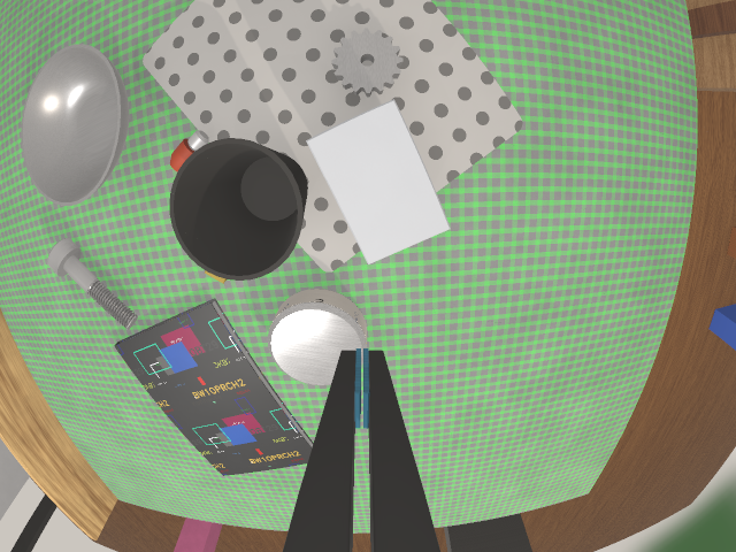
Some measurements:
From the viewpoint of this photo, the plug at [188, 148] is 231 mm away.
From the viewpoint of this photo, the spot at [150, 190] is 263 mm away.
From the viewpoint of this photo, the gear at [367, 51] is 206 mm away.
From the viewpoint of this photo, the can at [315, 335] is 277 mm away.
From the viewpoint of this photo, the spot at [629, 102] is 229 mm away.
From the viewpoint of this photo, the spot at [460, 97] is 236 mm away.
